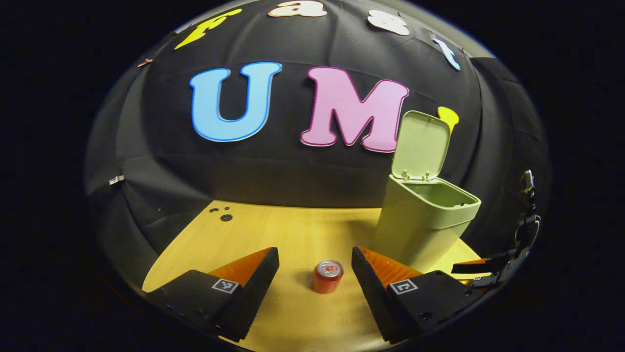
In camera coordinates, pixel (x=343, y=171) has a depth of 0.557 m.
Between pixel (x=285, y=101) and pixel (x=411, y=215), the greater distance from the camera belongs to pixel (x=285, y=101).
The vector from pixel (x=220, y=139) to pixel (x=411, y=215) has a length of 0.579 m.
